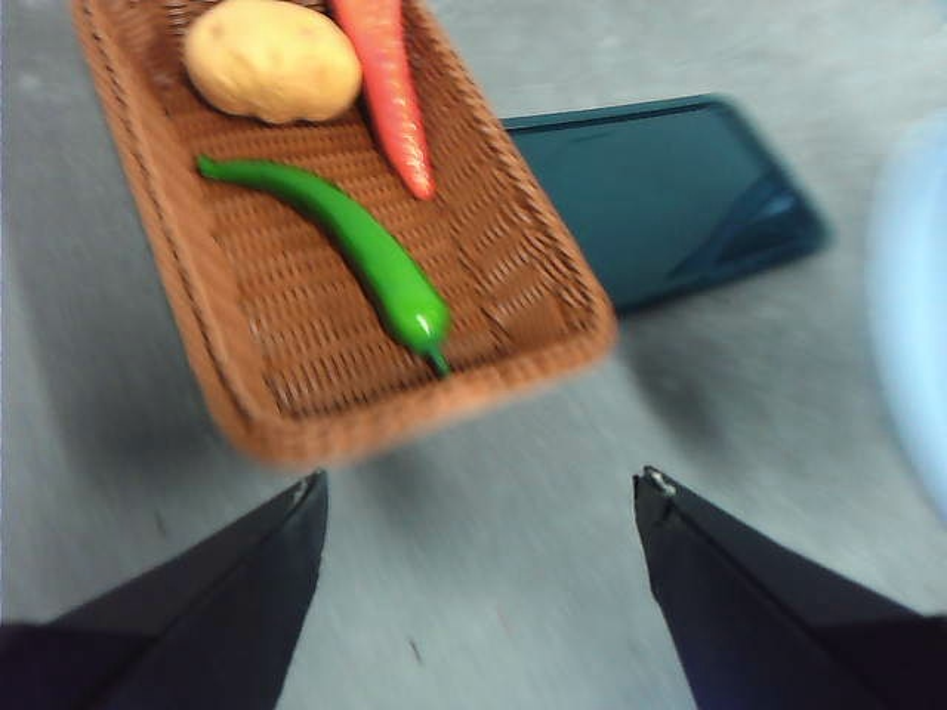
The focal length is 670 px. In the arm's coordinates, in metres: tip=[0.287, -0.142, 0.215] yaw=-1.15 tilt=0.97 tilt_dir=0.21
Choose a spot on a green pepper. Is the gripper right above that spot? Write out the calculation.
Green pepper: pixel (357, 252)
Spot straight below the gripper: (352, 681)
Error right in the picture ≈ -0.023 m
Error up in the picture ≈ 0.192 m
Picture right, in the arm's axes = (cos(yaw), sin(yaw)) = (cos(-1.15), sin(-1.15)) = (0.408, -0.913)
Picture up, in the arm's axes = (-sin(yaw), cos(yaw)) = (0.913, 0.408)
Move = error right × picture right + error up × picture up = -0.023 × (0.408, -0.913) + 0.192 × (0.913, 0.408) = (0.166, 0.099) m
Goal = tip + move = (0.287, -0.142) + (0.166, 0.099) = (0.453, -0.043) m
Length of the move = √(0.166² + 0.099²) = 0.193 m
Lined up (within 0.02 m)? 0.193 ≥ 0.02, so no
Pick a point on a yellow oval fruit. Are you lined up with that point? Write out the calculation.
Yellow oval fruit: pixel (274, 61)
Spot straight below the gripper: (352, 681)
Error right in the picture ≈ -0.079 m
Error up in the picture ≈ 0.288 m
Picture right, in the arm's axes = (cos(yaw), sin(yaw)) = (cos(-1.15), sin(-1.15)) = (0.408, -0.913)
Picture up, in the arm's axes = (-sin(yaw), cos(yaw)) = (0.913, 0.408)
Move = error right × picture right + error up × picture up = -0.079 × (0.408, -0.913) + 0.288 × (0.913, 0.408) = (0.231, 0.190) m
Goal = tip + move = (0.287, -0.142) + (0.231, 0.190) = (0.518, 0.048) m
Length of the move = √(0.231² + 0.190²) = 0.299 m
Lined up (within 0.02 m)? 0.299 ≥ 0.02, so no
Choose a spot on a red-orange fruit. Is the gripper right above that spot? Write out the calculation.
Red-orange fruit: pixel (388, 92)
Spot straight below the gripper: (352, 681)
Error right in the picture ≈ -0.018 m (measured parallel to the ground, though from here the point appears right of the landing spot)
Error up in the picture ≈ 0.305 m
Picture right, in the arm's axes = (cos(yaw), sin(yaw)) = (cos(-1.15), sin(-1.15)) = (0.408, -0.913)
Picture up, in the arm's axes = (-sin(yaw), cos(yaw)) = (0.913, 0.408)
Move = error right × picture right + error up × picture up = -0.018 × (0.408, -0.913) + 0.305 × (0.913, 0.408) = (0.271, 0.141) m
Goal = tip + move = (0.287, -0.142) + (0.271, 0.141) = (0.558, -0.001) m
Length of the move = √(0.271² + 0.141²) = 0.305 m
Lined up (within 0.02 m)? 0.305 ≥ 0.02, so no
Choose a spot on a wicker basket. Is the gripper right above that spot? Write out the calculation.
Wicker basket: pixel (194, 317)
Spot straight below the gripper: (352, 681)
Error right in the picture ≈ -0.085 m
Error up in the picture ≈ 0.123 m
Picture right, in the arm's axes = (cos(yaw), sin(yaw)) = (cos(-1.15), sin(-1.15)) = (0.408, -0.913)
Picture up, in the arm's axes = (-sin(yaw), cos(yaw)) = (0.913, 0.408)
Move = error right × picture right + error up × picture up = -0.085 × (0.408, -0.913) + 0.123 × (0.913, 0.408) = (0.078, 0.128) m
Goal = tip + move = (0.287, -0.142) + (0.078, 0.128) = (0.365, -0.014) m
Length of the move = √(0.078² + 0.128²) = 0.150 m
Lined up (within 0.02 m)? 0.150 ≥ 0.02, so no
